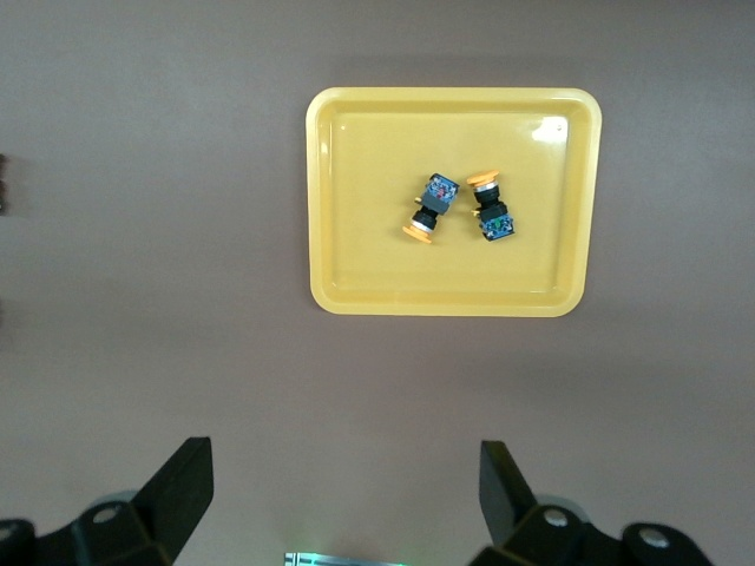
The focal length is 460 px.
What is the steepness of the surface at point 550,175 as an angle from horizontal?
1 degree

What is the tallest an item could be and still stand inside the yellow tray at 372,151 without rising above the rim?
2.5 centimeters

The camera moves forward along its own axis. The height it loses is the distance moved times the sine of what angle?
77 degrees

